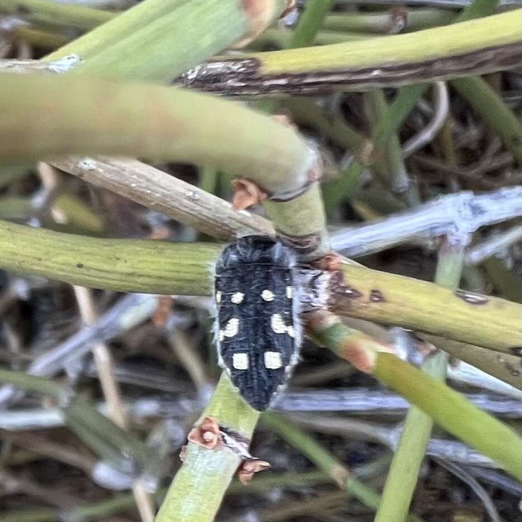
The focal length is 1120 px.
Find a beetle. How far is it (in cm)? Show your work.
Position in the image: (258, 315)
Opposite edges: (255, 235), (261, 409)
Size in the image = √((261 - 255)² + (409 - 235)²) = 174 px
Actual size ≈ 1.1 cm
Distance from the camera = focal length · actual size / size in the image = 1120 · 1.1 / 174 = 7.1 cm
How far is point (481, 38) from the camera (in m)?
0.06
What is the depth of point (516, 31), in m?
0.06
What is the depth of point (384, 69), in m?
0.06
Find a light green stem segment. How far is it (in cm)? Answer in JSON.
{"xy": [402, 481], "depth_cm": 8.0}
